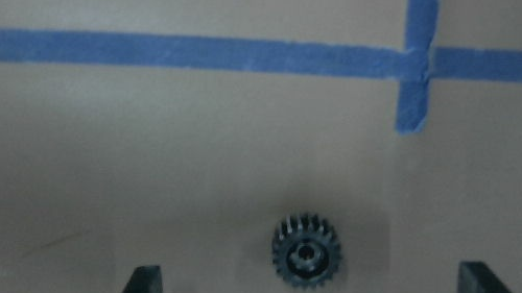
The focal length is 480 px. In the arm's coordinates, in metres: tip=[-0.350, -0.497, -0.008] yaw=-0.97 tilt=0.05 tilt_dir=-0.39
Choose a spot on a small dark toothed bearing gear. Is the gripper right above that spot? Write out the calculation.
Small dark toothed bearing gear: pixel (305, 251)
Going straight down, the gripper lands at: (306, 274)
Gap right in the image ≈ -0.001 m
Gap up in the image ≈ 0.009 m
Image right, in the arm's axes = (cos(yaw), sin(yaw)) = (cos(-0.97), sin(-0.97)) = (0.565, -0.825)
Image up, in the arm's axes = (-sin(yaw), cos(yaw)) = (0.825, 0.565)
Move = gap right · image right + gap up · image up = -0.001 · (0.565, -0.825) + 0.009 · (0.825, 0.565) = (0.007, 0.006) m
Goal = tip + move = (-0.350, -0.497) + (0.007, 0.006) = (-0.343, -0.491) m
Length of the move = √(0.007² + 0.006²) = 0.009 m
Lined up (within 0.02 m)? 0.009 < 0.02, so yes
